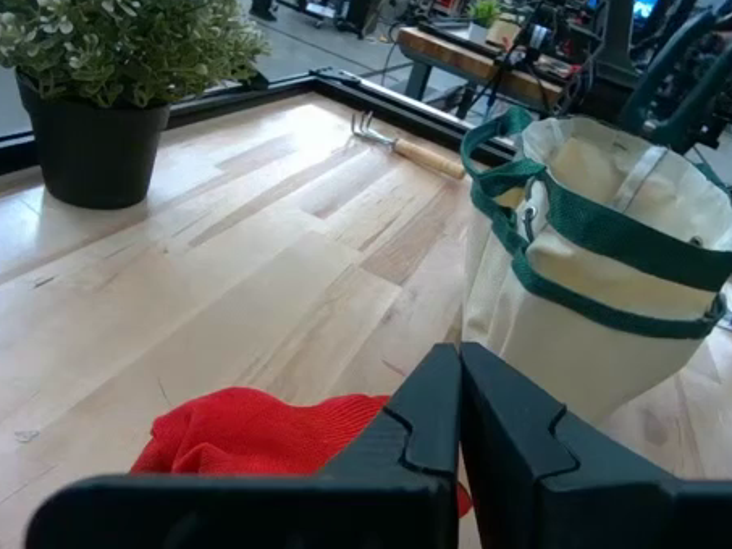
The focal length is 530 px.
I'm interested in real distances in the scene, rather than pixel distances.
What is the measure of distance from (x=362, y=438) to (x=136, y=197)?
1.260ft

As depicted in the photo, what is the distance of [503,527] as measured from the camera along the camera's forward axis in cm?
7.0

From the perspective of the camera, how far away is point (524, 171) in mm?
260

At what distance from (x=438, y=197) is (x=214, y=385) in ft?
1.21

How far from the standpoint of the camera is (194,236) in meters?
0.39

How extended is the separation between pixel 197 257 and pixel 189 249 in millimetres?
10

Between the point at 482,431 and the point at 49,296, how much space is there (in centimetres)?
29.9

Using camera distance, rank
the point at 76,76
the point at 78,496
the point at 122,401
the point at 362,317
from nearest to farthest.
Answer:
the point at 78,496 → the point at 122,401 → the point at 76,76 → the point at 362,317

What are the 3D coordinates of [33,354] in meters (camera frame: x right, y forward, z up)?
(-0.165, 0.271, -0.040)

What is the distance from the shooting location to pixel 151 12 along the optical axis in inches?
11.04

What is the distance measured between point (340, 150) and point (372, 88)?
283 millimetres

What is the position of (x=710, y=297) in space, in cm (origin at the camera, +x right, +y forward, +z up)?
(16.3, 23.4, -1.1)

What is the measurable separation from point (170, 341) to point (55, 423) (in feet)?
0.24

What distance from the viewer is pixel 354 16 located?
3783 millimetres

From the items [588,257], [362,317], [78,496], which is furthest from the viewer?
[362,317]

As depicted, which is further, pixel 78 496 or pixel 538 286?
pixel 538 286

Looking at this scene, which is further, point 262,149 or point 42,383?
point 262,149

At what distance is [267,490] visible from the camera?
35 millimetres

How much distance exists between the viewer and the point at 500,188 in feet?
0.88

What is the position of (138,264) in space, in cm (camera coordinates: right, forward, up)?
(-14.6, 34.9, 0.7)

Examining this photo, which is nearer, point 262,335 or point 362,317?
point 262,335

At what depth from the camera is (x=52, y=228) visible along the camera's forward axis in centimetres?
35.7

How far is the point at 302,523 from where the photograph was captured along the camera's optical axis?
0.04 metres
